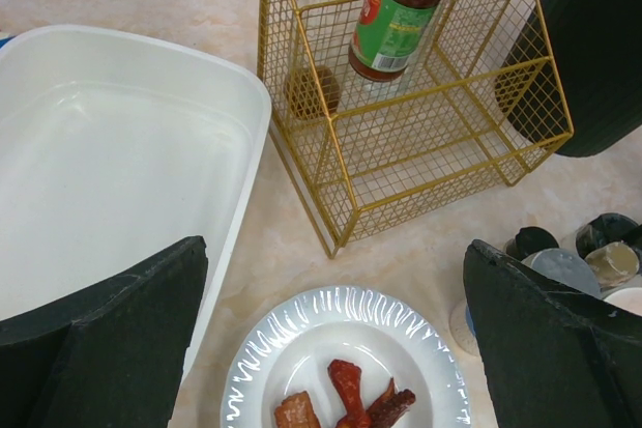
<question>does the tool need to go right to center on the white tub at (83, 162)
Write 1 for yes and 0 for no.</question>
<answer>0</answer>
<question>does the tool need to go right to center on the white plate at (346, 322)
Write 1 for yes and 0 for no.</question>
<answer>1</answer>
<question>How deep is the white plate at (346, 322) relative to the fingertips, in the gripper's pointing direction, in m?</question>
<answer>Approximately 0.092 m.</answer>
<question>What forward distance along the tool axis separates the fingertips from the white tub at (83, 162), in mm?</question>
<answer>About 248 mm along the axis.</answer>
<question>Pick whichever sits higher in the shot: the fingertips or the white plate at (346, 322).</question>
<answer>The fingertips are higher in the shot.</answer>
